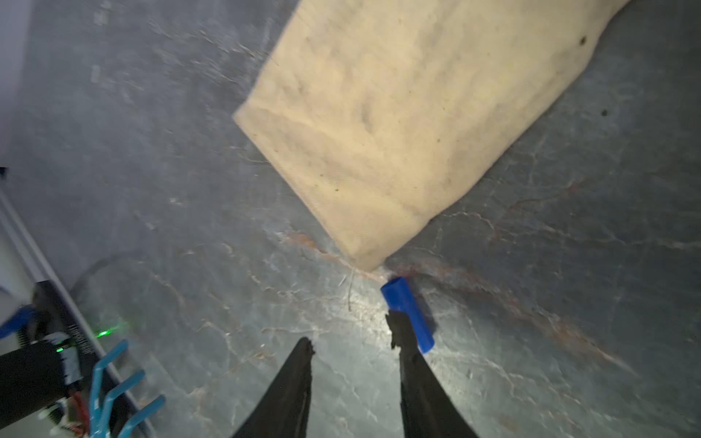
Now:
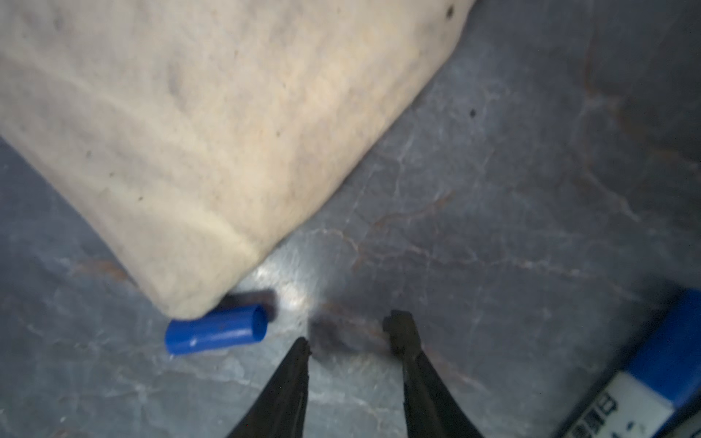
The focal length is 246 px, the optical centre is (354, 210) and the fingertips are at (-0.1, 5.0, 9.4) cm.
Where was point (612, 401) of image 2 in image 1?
out of view
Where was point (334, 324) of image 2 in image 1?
[470, 290]
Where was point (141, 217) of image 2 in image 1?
[336, 201]
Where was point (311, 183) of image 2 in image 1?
[464, 173]
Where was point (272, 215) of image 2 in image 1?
[432, 197]
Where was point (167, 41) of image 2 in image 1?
[362, 91]
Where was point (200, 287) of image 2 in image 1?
[377, 248]
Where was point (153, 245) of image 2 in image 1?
[344, 219]
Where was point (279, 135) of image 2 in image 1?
[440, 141]
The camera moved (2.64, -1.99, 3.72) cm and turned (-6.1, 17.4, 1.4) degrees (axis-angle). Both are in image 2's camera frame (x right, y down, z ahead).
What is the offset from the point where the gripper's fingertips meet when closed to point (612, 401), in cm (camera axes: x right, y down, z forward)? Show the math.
Same point in image 1: out of view, so can't triangulate
Estimated depth: about 8.5 cm
Right of the camera: about 8.9 cm
Down from the camera: about 6.2 cm
From the fingertips = (right, down, depth) - fingertips = (8.9, 6.2, 8.5) - (-0.1, 5.0, 9.4) = (9.0, 1.2, -0.9) cm
Would closing now pinch that exact spot? no
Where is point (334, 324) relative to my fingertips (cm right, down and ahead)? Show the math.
Same point in image 1: (470, 290)
Lens distortion: small
Corrected for the turn = (470, 290) rotated by (6.1, -17.4, -1.4) degrees = (387, 255)
Parallax in y = 255 - 324 = -69 px
Pixels from centre = 255 - 210 = 45 px
Depth = (focal length * move down - pixels from centre * move ahead) / parallax = (246 * (-1.99) - 45 * 3.72) / (-69) = (-489.54 - 167.4) / (-69) = -656.94 / (-69) = 9.5 cm
Right of the camera: about -0.8 cm
Down from the camera: about 4.1 cm
From the fingertips = (right, down, depth) - fingertips = (-0.8, 4.1, 9.5) - (-0.1, 5.0, 9.4) = (-0.7, -0.9, 0.1) cm
Would closing now pinch that exact spot? maybe
